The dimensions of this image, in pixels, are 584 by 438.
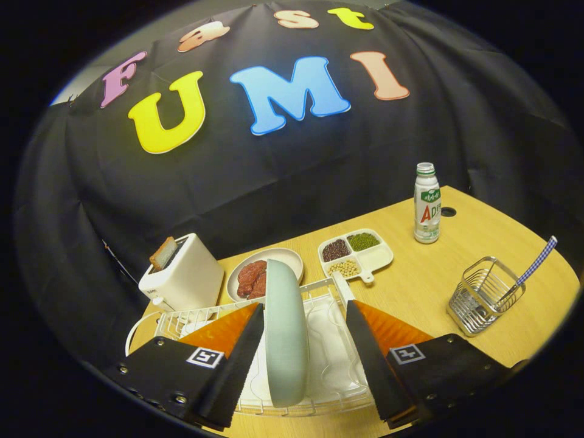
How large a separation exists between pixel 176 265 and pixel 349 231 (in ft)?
1.480

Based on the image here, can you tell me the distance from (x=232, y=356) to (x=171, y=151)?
2.271 ft

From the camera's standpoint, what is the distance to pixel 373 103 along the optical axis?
566 mm

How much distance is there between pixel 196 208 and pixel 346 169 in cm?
54.1

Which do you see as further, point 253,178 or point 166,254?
point 253,178

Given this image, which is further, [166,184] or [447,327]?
[166,184]

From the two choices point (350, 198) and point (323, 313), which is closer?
point (323, 313)

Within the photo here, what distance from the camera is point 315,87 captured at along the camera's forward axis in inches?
20.96

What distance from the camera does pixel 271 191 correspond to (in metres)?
0.650

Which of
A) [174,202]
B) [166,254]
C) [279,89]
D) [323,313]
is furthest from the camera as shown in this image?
[174,202]

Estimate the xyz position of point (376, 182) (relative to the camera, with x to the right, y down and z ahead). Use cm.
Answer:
(31.0, -15.7, 68.4)

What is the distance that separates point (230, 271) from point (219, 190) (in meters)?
0.300

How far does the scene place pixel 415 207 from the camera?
364 millimetres

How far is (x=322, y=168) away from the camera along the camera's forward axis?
2.116ft

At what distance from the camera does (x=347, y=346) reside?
0.769 ft

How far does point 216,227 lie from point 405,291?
608 millimetres

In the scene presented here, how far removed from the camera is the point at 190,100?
0.486 m

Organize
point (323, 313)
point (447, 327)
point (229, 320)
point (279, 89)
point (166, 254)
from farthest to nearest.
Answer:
point (279, 89)
point (166, 254)
point (323, 313)
point (447, 327)
point (229, 320)

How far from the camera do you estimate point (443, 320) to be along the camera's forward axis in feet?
0.666

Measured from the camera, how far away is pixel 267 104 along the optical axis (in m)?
0.541

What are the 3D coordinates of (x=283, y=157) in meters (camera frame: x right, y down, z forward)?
(-0.029, -0.226, 0.616)

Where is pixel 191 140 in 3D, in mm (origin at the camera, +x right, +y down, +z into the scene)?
(-332, -296, 545)

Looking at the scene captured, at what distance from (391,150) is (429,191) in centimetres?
41.2
